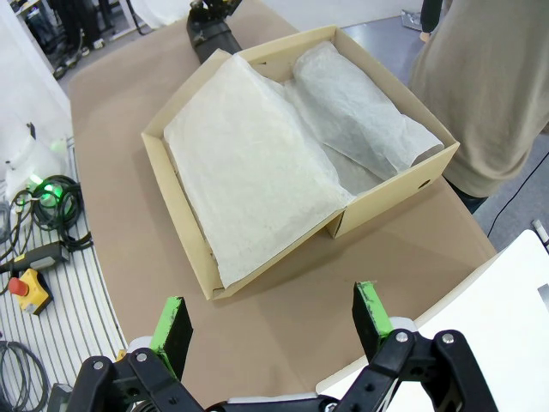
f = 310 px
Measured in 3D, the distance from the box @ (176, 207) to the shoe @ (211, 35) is 38.5 centimeters.
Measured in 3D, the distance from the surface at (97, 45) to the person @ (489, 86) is 300.9 centimeters.
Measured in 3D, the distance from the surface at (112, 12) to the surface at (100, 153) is 295.3 centimeters.
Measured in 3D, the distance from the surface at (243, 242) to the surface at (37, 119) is 115.9 centimeters.
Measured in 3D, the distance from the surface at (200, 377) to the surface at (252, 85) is 43.3 centimeters.
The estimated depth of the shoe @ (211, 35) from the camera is 57.6 centimeters.
